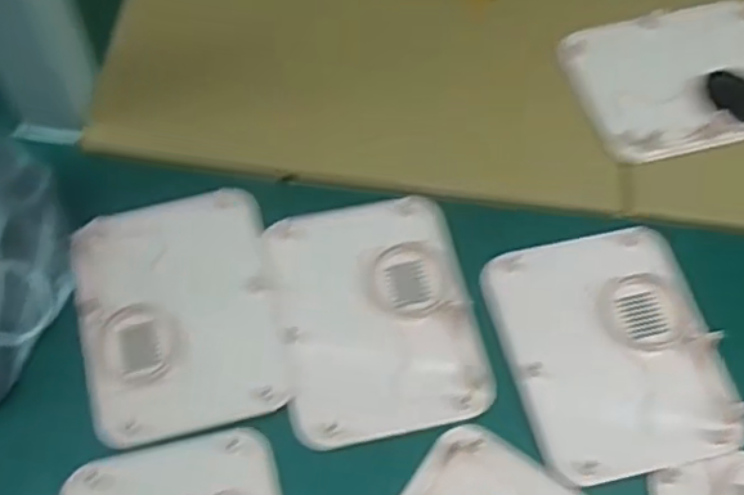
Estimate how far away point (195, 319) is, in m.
0.383
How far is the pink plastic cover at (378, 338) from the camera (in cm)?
39.2
